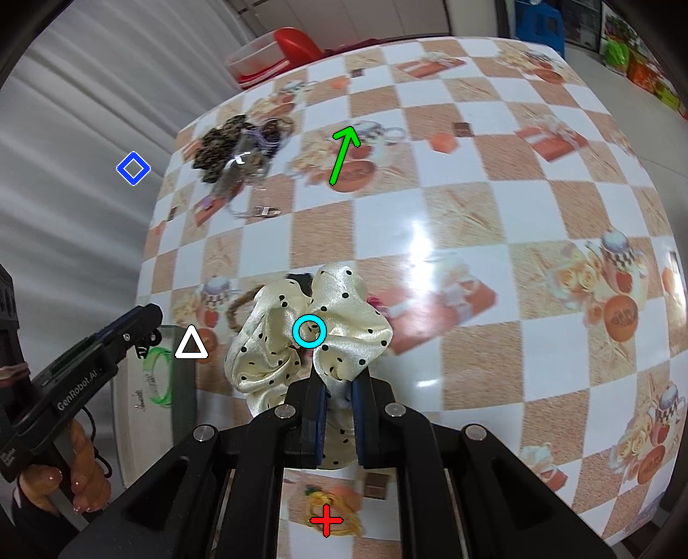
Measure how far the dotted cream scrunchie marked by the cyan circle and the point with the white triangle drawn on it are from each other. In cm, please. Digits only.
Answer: 23.0
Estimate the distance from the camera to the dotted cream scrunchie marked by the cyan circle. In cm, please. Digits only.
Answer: 10.8
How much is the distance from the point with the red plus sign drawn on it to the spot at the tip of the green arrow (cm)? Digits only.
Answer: 41.3
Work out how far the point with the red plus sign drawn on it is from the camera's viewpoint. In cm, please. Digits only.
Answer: 17.4
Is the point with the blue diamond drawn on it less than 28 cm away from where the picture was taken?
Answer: No
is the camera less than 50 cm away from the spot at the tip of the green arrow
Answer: Yes
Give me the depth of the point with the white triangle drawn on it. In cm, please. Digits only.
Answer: 27.2
